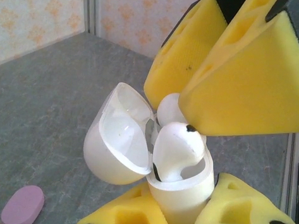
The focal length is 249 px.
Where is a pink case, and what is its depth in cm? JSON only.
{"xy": [22, 207], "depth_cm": 33.8}
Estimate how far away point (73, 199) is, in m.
0.386
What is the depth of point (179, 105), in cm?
8.0
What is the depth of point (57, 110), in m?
0.529
